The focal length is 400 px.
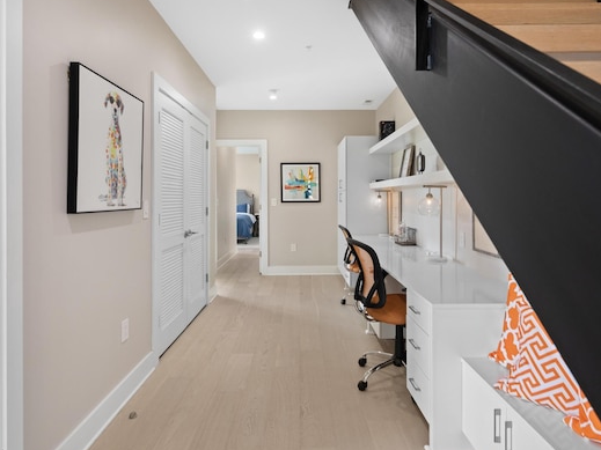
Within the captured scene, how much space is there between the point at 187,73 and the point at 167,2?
0.91m

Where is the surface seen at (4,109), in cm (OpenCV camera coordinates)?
(-104, -41, 138)

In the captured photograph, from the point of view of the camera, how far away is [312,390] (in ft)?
8.10

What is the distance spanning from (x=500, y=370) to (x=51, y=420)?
6.31ft

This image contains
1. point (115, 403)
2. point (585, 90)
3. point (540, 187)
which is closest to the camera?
point (585, 90)

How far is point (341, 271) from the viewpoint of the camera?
5729mm

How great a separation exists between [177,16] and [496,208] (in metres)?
2.99

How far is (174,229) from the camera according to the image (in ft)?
11.0

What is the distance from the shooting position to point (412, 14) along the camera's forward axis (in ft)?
4.81

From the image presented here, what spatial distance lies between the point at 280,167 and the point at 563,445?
17.7 feet

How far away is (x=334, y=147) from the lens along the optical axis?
627cm

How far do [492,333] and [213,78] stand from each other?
3979 mm

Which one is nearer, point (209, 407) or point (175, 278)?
point (209, 407)

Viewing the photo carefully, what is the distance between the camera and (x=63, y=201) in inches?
69.1

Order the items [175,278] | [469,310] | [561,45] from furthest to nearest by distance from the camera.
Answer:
[175,278]
[469,310]
[561,45]

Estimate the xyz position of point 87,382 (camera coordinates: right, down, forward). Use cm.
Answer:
(-106, 78, 194)

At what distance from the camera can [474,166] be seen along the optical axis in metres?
0.99

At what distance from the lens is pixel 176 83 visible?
341 centimetres

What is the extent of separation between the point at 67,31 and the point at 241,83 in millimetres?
3176

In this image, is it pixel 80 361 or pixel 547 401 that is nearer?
pixel 547 401

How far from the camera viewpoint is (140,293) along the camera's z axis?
262 centimetres

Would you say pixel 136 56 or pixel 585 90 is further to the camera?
pixel 136 56

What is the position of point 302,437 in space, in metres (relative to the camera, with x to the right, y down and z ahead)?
(0.01, 1.07, 1.98)
